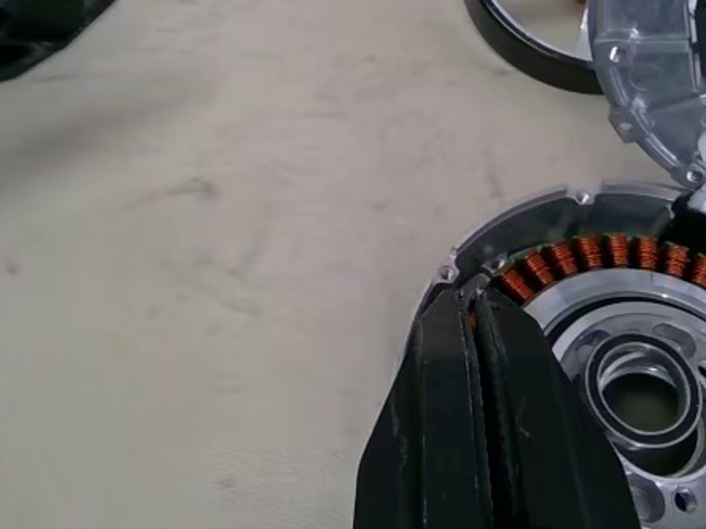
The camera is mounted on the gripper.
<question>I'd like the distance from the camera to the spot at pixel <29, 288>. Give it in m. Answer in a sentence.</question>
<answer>The camera is 0.141 m from the spot at pixel <29, 288>.</answer>
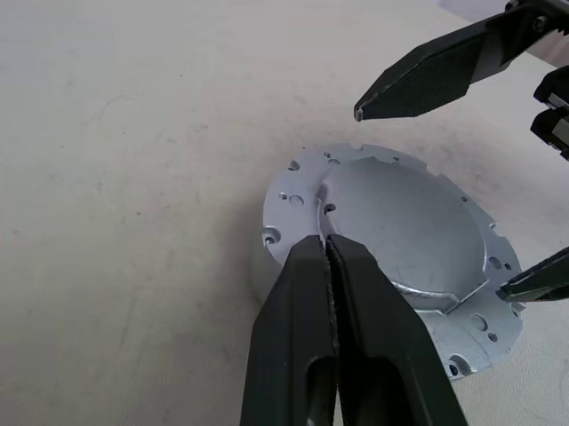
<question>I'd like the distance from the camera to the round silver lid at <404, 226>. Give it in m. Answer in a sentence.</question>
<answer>The camera is 0.119 m from the round silver lid at <404, 226>.</answer>
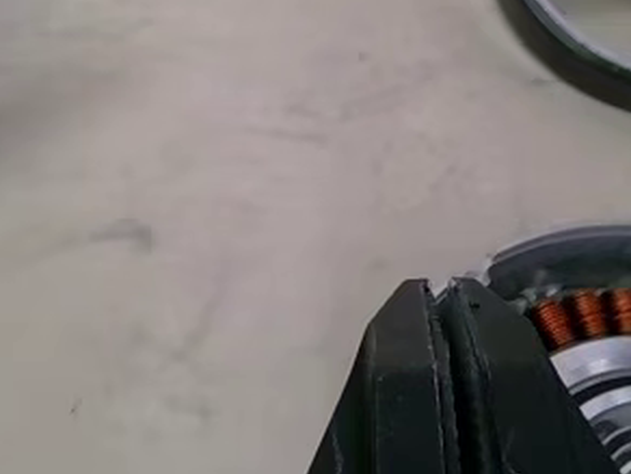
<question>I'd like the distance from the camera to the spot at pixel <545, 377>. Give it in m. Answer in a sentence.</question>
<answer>The camera is 0.076 m from the spot at pixel <545, 377>.</answer>
